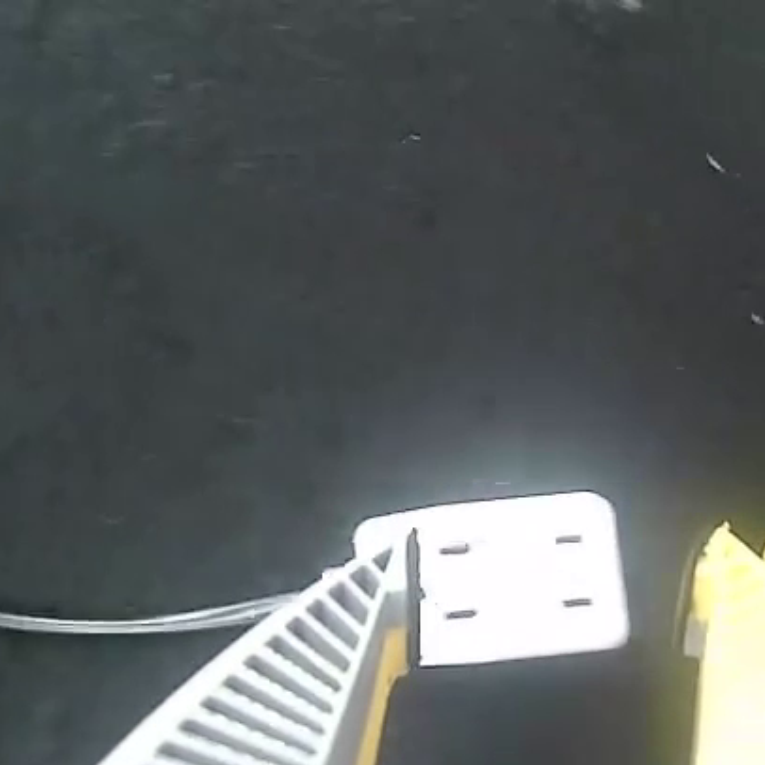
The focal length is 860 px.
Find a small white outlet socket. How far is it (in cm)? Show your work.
Position in the image: (511, 577)
Edge pixels: (482, 501), (500, 660)
Size in pixels = √((500 − 482)² + (660 − 501)²) = 160 px
Real size ≈ 3.1 cm
Depth = focal length × real size / size in pixels = 860 × 3.1 / 160 = 16.7 cm
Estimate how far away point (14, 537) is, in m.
0.175
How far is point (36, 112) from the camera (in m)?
0.203
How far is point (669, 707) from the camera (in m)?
0.181
